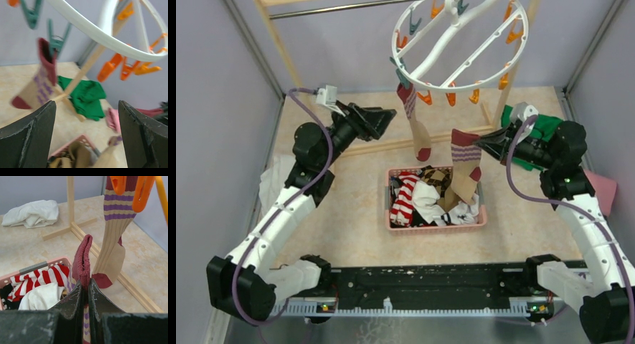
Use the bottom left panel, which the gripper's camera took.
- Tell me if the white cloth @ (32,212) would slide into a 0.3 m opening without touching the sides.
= yes
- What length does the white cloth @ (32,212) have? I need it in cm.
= 24.9
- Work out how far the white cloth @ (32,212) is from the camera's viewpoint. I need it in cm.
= 63.8
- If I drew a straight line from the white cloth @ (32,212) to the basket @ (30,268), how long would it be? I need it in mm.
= 318
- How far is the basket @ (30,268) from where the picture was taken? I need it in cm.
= 42.9
